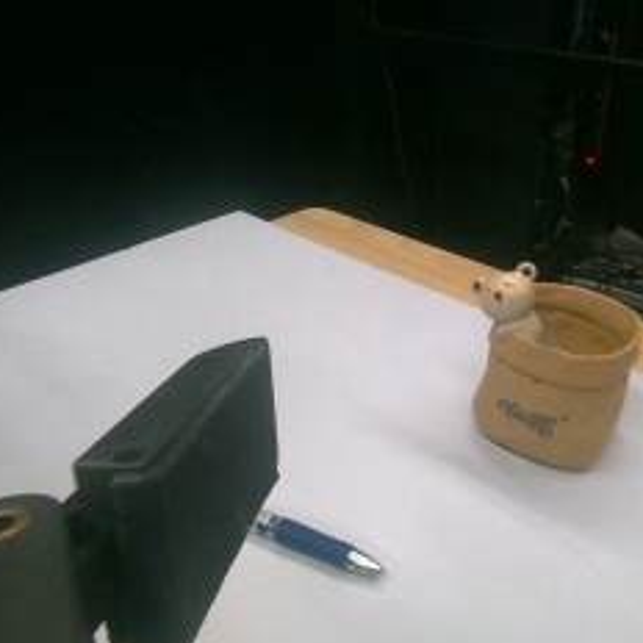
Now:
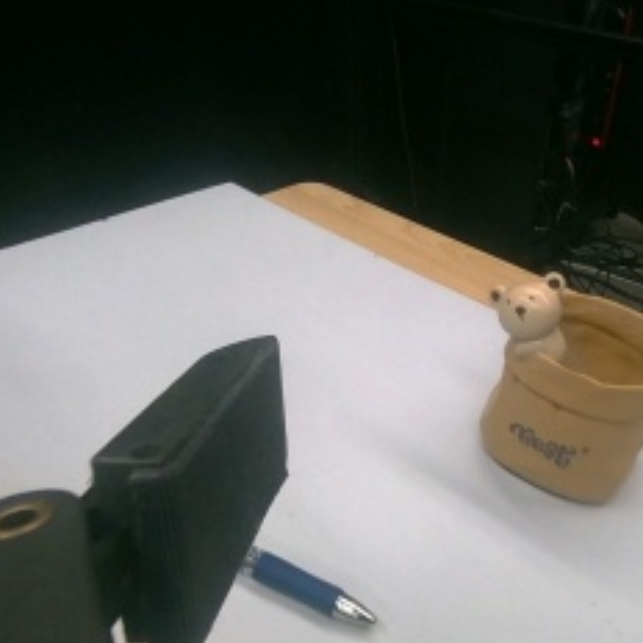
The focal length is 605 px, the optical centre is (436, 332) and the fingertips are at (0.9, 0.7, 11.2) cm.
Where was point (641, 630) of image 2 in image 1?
[621, 572]
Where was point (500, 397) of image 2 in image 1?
[487, 378]
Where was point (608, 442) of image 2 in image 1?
[583, 409]
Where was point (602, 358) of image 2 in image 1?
[579, 340]
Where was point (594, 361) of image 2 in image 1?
[571, 343]
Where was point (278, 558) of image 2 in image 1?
[295, 522]
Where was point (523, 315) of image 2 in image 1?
[501, 299]
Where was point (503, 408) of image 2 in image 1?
[490, 387]
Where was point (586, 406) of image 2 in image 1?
[561, 377]
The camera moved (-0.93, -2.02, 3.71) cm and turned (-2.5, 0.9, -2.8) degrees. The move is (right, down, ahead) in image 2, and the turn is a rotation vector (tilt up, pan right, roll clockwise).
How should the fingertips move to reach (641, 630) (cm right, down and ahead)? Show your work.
Same point in image 1: (621, 572)
Lens distortion: small
With the camera's turn undone = (621, 572) rotated by (2.5, -0.9, 2.8) degrees = (597, 549)
Parallax in y = 549 - 630 = -81 px
Pixels from centre = 549 - 332 = 217 px
Depth = (focal length * move down - pixels from centre * move ahead) / parallax = (605 * (-2.02) - 217 * 3.71) / (-81) = (-1222.1 - 805.07) / (-81) = -2027.17 / (-81) = 25.0 cm
Right of the camera = (x - centre x) * depth / focal length = (641 - 436) * 25.0 / 605 = 8.5 cm
Down from the camera = (y - centre y) * depth / focal length = (630 - 332) * 25.0 / 605 = 12.3 cm
Offset = (right, down, depth) - fingertips = (8.5, 12.3, 25.0) - (0.9, 0.7, 11.2) = (7.6, 11.6, 13.8) cm
Would closing now pinch that exact spot? no
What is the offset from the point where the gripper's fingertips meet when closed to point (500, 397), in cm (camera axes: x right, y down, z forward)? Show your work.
Same point in image 1: (487, 378)
Lens distortion: small
With the camera's turn undone = (487, 378) rotated by (2.5, -0.9, 2.8) degrees = (476, 354)
Parallax in y = 354 - 397 = -43 px
Pixels from centre = 354 - 332 = 22 px
Depth = (focal length * move down - pixels from centre * move ahead) / parallax = (605 * (-2.02) - 22 * 3.71) / (-43) = (-1222.1 - 81.62) / (-43) = -1303.72 / (-43) = 30.3 cm
Right of the camera = (x - centre x) * depth / focal length = (500 - 436) * 30.3 / 605 = 3.2 cm
Down from the camera = (y - centre y) * depth / focal length = (397 - 332) * 30.3 / 605 = 3.3 cm
Offset = (right, down, depth) - fingertips = (3.2, 3.3, 30.3) - (0.9, 0.7, 11.2) = (2.3, 2.6, 19.1) cm
Would closing now pinch that exact spot? no
